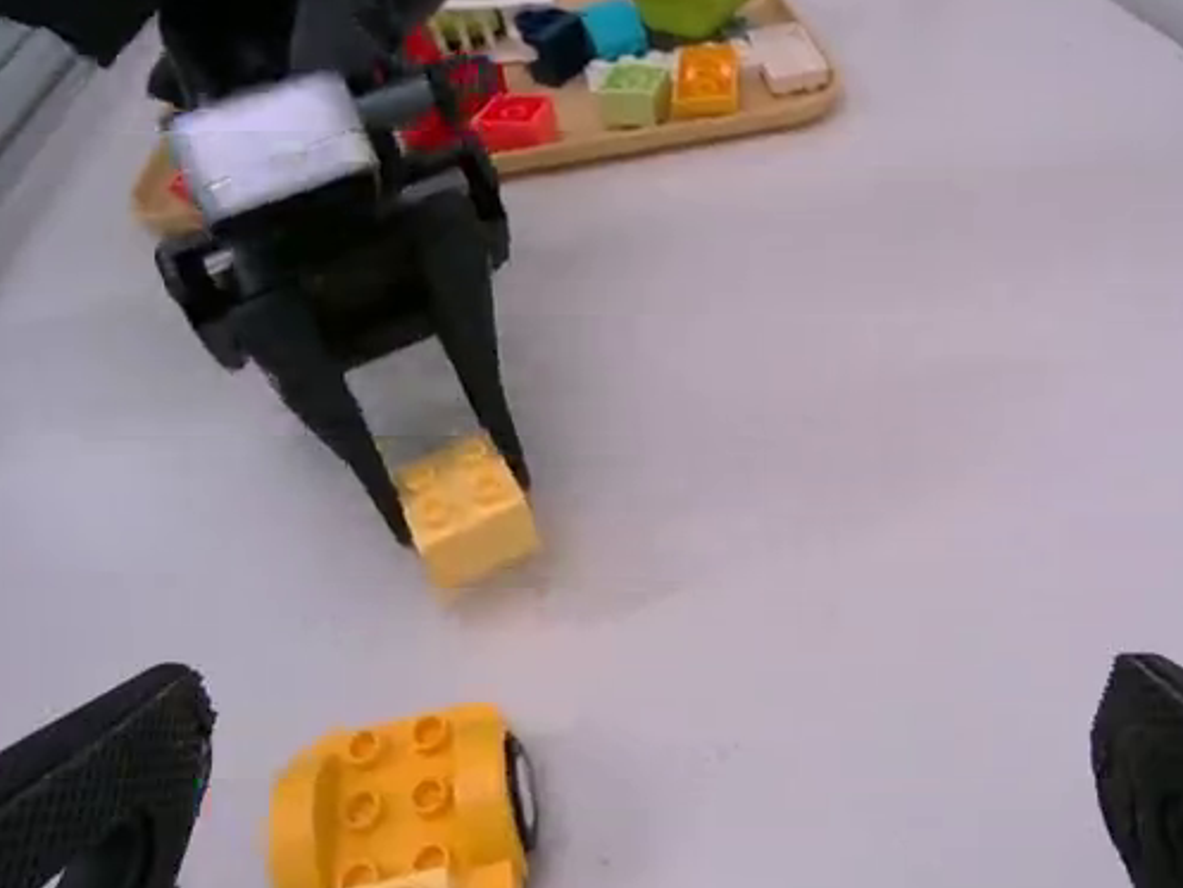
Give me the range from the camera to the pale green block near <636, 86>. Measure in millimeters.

Estimated at 488 mm.

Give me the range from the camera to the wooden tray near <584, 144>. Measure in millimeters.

Estimated at 472 mm.

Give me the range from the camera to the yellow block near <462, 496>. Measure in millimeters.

Estimated at 265 mm.

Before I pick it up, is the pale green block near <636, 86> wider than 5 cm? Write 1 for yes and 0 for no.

0

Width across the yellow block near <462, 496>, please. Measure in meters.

About 0.03 m, judging by the image.

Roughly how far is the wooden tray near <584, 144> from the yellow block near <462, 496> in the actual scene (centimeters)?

About 26 cm.

